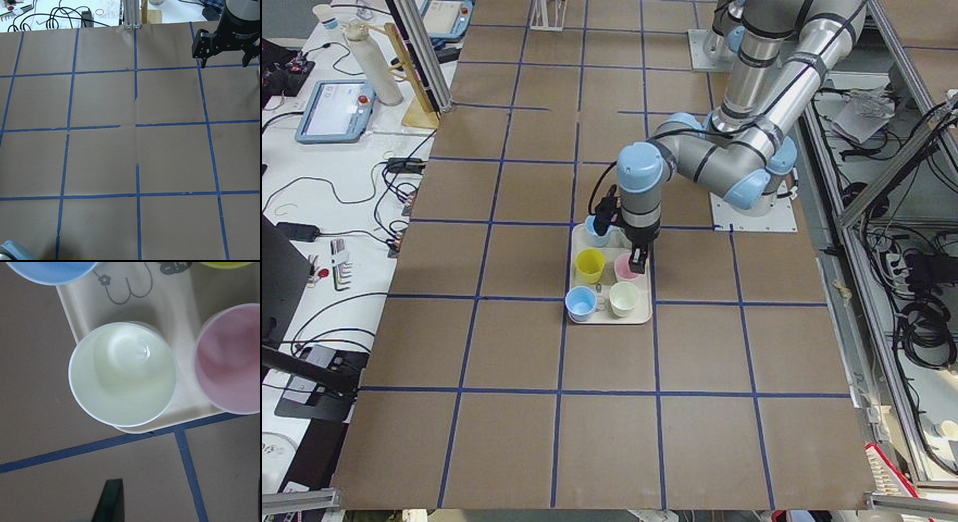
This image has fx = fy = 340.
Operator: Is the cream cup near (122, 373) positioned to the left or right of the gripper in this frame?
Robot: Left.
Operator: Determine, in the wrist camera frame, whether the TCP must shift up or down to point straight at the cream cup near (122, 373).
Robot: Up.
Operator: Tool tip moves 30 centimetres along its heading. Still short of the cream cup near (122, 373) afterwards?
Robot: No.
